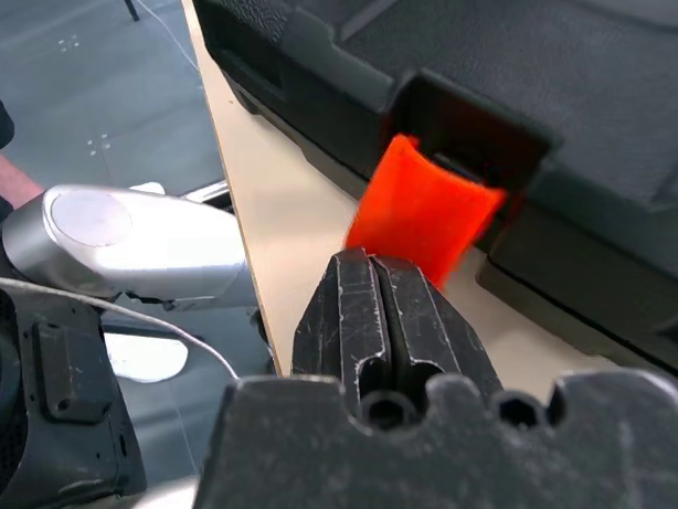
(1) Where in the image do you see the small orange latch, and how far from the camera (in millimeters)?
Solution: (423, 211), 95 millimetres
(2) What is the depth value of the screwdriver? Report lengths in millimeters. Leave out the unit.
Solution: no screwdriver in this image
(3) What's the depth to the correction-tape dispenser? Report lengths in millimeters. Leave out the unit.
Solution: not in this picture
